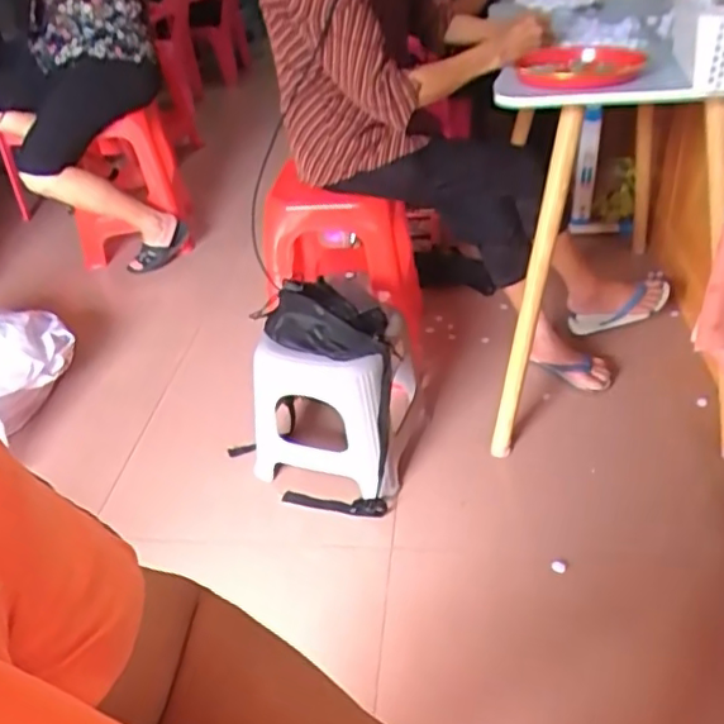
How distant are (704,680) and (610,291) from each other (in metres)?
0.855

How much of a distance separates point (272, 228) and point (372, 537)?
669 millimetres

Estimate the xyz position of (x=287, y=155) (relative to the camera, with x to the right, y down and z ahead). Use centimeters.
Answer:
(-15.7, -43.8, 149.7)

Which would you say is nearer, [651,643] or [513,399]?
[651,643]

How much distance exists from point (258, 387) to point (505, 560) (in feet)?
1.954

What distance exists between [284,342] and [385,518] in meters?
0.399

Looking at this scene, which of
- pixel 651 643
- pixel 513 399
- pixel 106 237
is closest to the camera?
pixel 651 643

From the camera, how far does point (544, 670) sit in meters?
1.304

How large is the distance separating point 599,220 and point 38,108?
1661 mm

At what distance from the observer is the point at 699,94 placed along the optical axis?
3.401 ft

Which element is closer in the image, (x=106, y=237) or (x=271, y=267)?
(x=271, y=267)

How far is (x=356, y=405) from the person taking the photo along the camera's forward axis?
4.268ft

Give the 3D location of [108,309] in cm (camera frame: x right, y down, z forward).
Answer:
(-86.1, -17.8, 240.1)

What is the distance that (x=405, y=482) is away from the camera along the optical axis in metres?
1.505

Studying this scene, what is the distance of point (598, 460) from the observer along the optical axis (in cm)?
148.8

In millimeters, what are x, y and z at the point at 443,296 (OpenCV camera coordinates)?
(242, -193, 2099)

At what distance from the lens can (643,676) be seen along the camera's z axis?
4.100 feet

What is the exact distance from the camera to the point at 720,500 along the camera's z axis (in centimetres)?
136.7

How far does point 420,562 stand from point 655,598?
428 mm

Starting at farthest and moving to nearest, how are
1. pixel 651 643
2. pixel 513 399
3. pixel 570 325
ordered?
pixel 570 325, pixel 513 399, pixel 651 643

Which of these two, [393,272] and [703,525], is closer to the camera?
[703,525]

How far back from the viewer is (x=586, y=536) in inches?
54.95

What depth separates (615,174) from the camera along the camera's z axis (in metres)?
2.315
